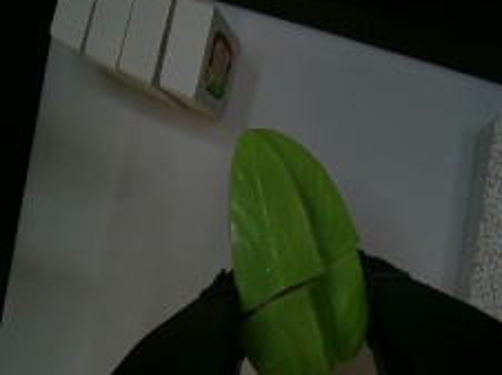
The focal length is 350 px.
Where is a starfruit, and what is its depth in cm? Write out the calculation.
Position in the image: (289, 249)
Opposite edges: (234, 268), (356, 254)
Size in the image = √((356 − 234)² + (268 − 254)²) = 123 px
True size ≈ 4.0 cm
Depth = focal length × true size / size in the image = 350 × 4.0 / 123 = 11.4 cm
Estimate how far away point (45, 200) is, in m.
0.243
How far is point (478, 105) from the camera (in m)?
0.180
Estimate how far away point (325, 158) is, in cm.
19.7
